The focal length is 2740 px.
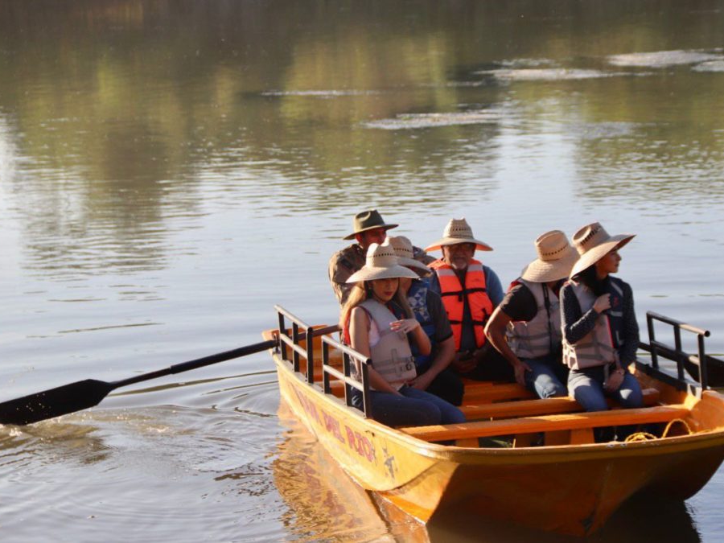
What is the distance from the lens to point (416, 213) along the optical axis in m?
37.8

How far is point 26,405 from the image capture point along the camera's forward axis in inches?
866

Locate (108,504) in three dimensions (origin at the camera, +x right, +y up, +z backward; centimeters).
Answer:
(-174, -160, -1883)

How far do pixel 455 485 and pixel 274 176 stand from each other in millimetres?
31416

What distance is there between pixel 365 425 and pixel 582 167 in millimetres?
28261

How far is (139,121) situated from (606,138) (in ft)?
56.2

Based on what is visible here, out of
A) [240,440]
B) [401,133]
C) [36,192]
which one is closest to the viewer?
[240,440]

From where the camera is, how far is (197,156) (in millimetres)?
52279

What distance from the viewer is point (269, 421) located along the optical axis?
22.4 meters

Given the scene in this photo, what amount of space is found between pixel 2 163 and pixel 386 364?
35752 mm

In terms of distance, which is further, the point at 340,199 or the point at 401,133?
the point at 401,133

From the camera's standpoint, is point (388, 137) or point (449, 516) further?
point (388, 137)

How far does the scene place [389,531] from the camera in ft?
56.5

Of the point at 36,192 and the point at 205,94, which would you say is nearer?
the point at 36,192

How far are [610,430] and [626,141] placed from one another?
3288cm

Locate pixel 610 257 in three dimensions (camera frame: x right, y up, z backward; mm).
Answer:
(1561, 91, -17222)

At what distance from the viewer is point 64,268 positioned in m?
34.2

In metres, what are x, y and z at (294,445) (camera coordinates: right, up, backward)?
(-0.52, -1.34, -21.16)

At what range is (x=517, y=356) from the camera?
773 inches

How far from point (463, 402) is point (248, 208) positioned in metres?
21.2

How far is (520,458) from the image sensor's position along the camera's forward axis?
588 inches

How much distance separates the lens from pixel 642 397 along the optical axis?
17.8 meters

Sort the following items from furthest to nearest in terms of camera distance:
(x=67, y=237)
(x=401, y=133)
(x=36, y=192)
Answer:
1. (x=401, y=133)
2. (x=36, y=192)
3. (x=67, y=237)
